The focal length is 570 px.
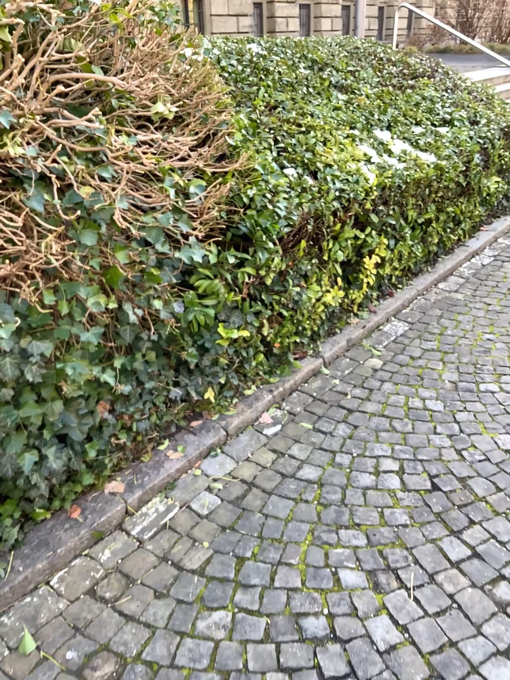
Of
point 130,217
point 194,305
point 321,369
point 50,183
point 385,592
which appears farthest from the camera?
point 321,369

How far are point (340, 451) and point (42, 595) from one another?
124cm

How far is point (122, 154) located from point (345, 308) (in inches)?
66.3

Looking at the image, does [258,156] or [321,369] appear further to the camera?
[321,369]

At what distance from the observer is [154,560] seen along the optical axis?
6.27 feet

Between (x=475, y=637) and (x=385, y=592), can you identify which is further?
(x=385, y=592)

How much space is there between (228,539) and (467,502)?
884mm

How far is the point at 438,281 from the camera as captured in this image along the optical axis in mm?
3965

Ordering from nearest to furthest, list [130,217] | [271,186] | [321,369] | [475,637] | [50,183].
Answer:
[475,637] < [50,183] < [130,217] < [271,186] < [321,369]

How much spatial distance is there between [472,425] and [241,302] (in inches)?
45.5

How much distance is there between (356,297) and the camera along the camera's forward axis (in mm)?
3408

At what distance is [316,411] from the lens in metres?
2.64

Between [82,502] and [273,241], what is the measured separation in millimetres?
1417

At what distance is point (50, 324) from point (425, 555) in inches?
56.1

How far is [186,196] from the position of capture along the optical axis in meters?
2.41

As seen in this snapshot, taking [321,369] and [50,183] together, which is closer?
[50,183]

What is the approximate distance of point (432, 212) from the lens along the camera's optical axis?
3998 millimetres

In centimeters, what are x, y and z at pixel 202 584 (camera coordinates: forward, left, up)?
(182, 17, -81)

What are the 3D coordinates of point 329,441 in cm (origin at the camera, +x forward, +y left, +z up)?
(246, -33, -47)

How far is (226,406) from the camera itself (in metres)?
2.59

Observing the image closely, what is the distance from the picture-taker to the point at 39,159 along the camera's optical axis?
1820 mm

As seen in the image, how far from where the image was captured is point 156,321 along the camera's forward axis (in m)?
2.16

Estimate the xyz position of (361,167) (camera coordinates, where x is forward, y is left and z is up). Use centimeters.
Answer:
(334, -63, 97)
